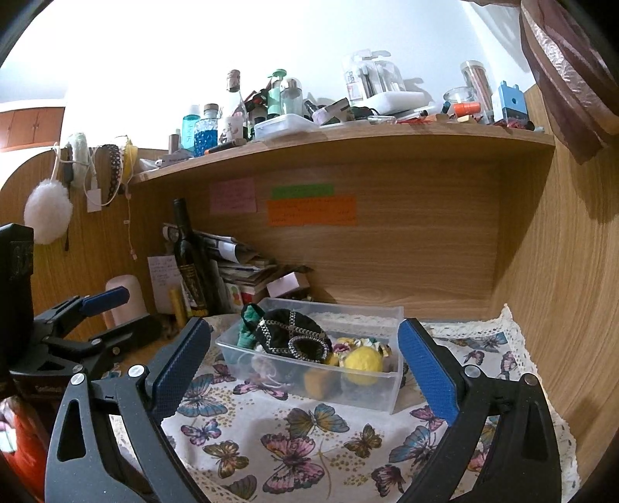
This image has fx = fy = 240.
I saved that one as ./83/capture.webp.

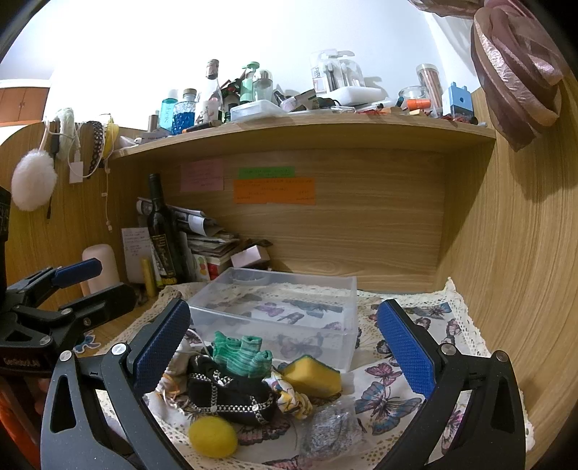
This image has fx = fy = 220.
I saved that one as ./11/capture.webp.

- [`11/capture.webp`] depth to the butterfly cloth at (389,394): 20.4 centimeters
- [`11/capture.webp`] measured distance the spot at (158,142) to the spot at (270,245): 35.9 centimeters
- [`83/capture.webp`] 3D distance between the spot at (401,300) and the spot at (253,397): 36.9 centimeters
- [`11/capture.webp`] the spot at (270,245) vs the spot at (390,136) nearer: The spot at (390,136)
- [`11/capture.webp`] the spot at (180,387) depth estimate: 20.7 centimeters
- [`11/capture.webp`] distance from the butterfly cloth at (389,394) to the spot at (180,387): 25.8 centimeters
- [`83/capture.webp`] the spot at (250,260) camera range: 53.9 centimeters
